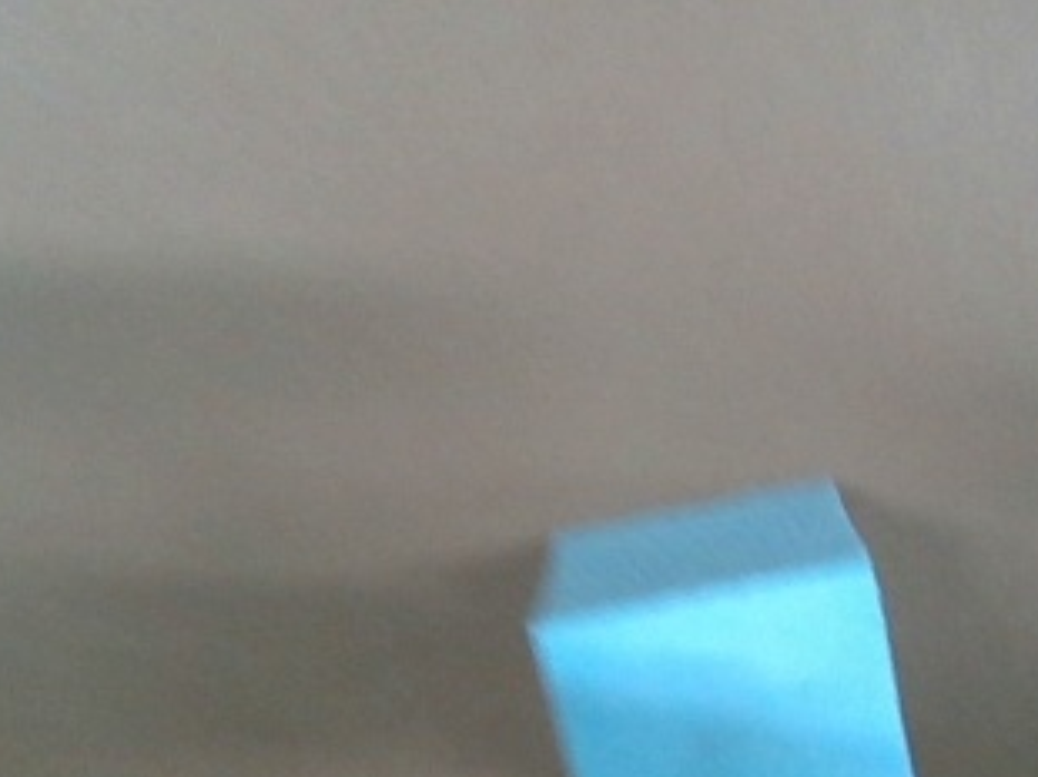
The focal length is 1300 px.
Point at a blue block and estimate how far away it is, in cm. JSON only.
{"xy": [708, 638], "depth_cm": 19.6}
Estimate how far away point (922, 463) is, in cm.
23.8
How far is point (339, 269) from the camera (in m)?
0.242
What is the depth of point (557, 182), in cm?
23.5
